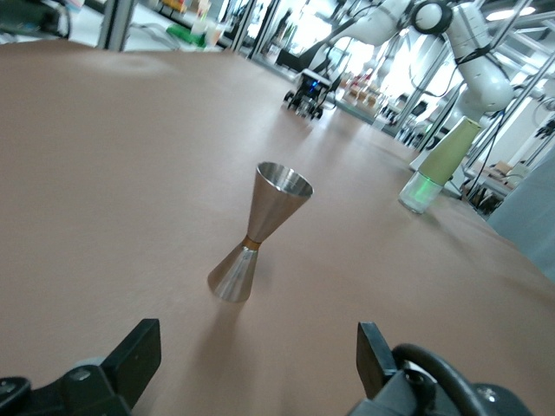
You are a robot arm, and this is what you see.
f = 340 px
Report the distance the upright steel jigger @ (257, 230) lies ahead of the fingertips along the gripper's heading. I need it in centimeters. 10.7 centimeters
